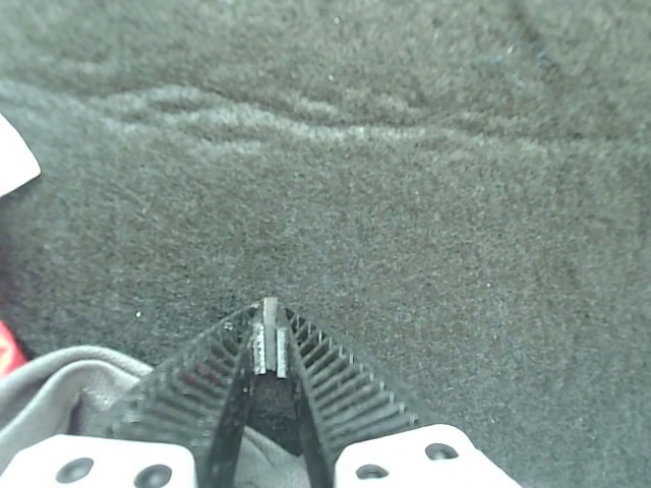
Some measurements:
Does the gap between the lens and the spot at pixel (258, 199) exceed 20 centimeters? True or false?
false
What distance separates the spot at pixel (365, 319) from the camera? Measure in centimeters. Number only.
14.8
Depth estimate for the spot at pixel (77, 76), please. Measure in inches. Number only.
5.0
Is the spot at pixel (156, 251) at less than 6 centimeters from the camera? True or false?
false
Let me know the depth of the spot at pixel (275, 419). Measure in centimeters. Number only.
15.3
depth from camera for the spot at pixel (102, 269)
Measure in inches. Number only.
5.4
